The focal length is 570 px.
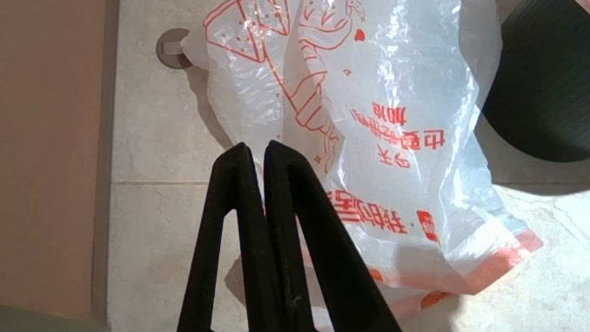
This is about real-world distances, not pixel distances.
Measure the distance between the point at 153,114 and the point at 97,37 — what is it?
0.123 metres

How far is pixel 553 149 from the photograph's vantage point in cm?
73.7

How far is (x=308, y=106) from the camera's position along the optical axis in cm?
60.1

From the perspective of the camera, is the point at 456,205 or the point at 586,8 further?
the point at 456,205

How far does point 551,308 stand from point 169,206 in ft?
1.523

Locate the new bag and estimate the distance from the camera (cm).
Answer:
(373, 94), 65.2 cm

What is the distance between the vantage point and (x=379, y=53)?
2.178 feet

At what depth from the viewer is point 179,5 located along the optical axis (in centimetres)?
77.4

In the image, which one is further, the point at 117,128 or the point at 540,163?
the point at 540,163

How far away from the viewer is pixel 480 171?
0.705 metres

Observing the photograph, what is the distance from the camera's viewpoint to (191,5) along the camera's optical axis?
0.777 metres

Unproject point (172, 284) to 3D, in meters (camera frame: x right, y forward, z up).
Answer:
(-0.142, 0.639, -0.136)

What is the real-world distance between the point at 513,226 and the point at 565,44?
0.194 metres

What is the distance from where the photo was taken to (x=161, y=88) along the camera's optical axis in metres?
0.722

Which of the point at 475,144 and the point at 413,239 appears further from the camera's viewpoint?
the point at 475,144

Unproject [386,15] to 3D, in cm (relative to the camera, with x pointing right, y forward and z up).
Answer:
(9.9, 67.0, 16.9)

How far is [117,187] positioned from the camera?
665 mm

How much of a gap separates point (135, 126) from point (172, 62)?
104mm
